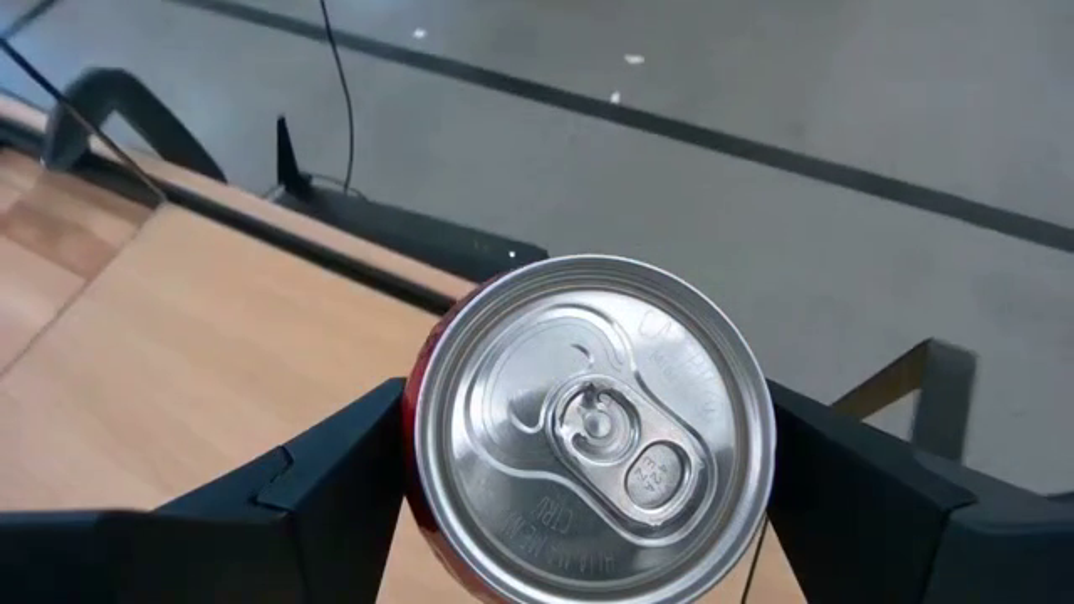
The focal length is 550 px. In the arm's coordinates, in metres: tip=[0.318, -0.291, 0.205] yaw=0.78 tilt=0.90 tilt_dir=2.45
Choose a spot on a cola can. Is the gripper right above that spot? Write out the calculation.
Cola can: at (591, 421)
Going straight down, the gripper lands at: (585, 397)
Offset right in the image ≈ 0.001 m
Offset up in the image ≈ -0.011 m
Image right, in the arm's axes = (cos(yaw), sin(yaw)) = (cos(0.78), sin(0.78)) = (0.711, 0.703)
Image up, in the arm's axes = (-sin(yaw), cos(yaw)) = (-0.703, 0.711)
Move = offset right × image right + offset up × image up = 0.001 × (0.711, 0.703) + (-0.011) × (-0.703, 0.711) = (0.008, -0.007) m
Target = tip + move = (0.318, -0.291) + (0.008, -0.007) = (0.326, -0.298) m
Distance to move = √(0.008² + (-0.007)²) = 0.011 m
Lined up (within 0.02 m)? 0.011 < 0.02, so yes
